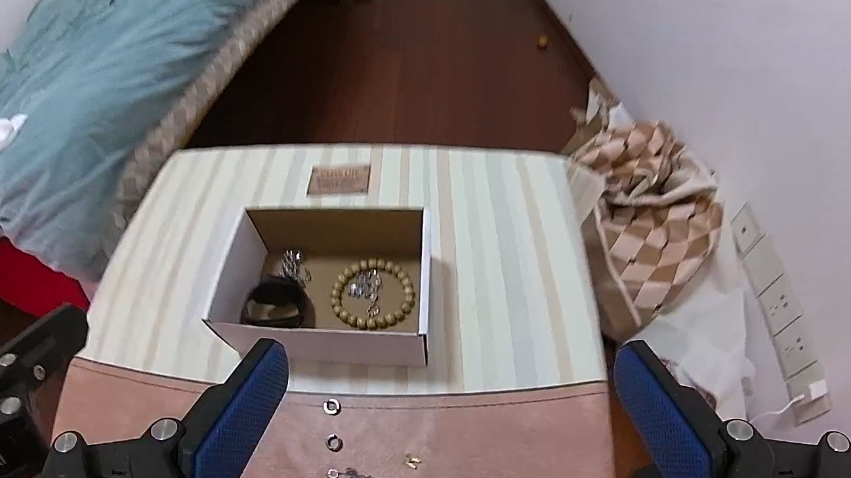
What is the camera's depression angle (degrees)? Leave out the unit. 53
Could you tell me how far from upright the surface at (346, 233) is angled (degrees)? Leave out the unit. 4
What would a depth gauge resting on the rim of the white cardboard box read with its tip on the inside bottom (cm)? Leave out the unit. 7.0
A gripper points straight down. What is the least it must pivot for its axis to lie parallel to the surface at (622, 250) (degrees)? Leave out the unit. 75
